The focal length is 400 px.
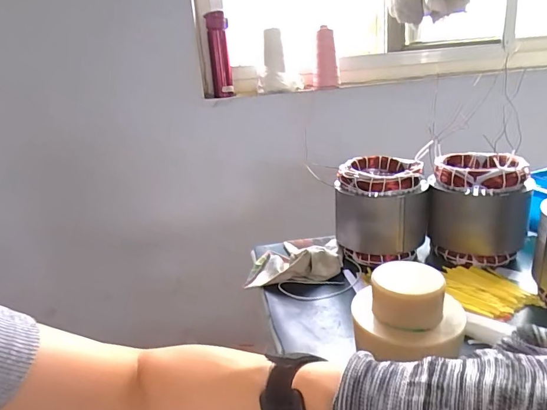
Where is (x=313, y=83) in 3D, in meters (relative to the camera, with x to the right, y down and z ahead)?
(0.111, -0.339, 1.111)

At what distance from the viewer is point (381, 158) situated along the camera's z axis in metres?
0.735

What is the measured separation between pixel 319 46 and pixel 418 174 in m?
0.568

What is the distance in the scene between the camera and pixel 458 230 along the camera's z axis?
2.162ft

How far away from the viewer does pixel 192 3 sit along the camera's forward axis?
1002mm

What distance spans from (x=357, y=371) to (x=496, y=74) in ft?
4.026

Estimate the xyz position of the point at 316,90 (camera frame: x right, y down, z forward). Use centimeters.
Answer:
(11.7, -31.3, 108.4)

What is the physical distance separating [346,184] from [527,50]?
97.3cm

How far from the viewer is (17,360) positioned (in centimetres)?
25.4

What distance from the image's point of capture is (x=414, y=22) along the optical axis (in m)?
1.036

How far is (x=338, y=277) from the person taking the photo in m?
0.642

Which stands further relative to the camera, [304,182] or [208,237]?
[208,237]

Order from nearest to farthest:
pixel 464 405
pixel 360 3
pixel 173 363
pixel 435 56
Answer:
1. pixel 464 405
2. pixel 173 363
3. pixel 360 3
4. pixel 435 56

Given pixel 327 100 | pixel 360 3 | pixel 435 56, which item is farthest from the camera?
pixel 435 56

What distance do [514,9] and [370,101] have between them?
57.5 centimetres

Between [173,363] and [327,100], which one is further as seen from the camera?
[327,100]

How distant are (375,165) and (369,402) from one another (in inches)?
22.06

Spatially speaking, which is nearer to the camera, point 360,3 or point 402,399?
point 402,399

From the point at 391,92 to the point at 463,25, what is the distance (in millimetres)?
328

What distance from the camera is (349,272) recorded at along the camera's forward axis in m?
0.668

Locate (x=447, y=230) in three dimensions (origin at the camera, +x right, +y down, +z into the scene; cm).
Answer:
(29.2, 4.3, 66.9)

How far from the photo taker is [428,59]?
3.905 ft

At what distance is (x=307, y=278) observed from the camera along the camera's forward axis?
0.647 metres
